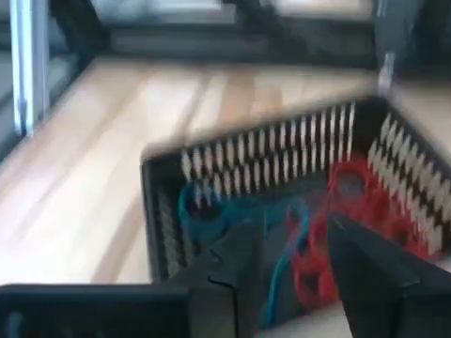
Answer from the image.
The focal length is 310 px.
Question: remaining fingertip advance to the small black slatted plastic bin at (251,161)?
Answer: 9.4 cm

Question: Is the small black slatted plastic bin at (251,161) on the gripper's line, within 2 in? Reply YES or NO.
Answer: YES

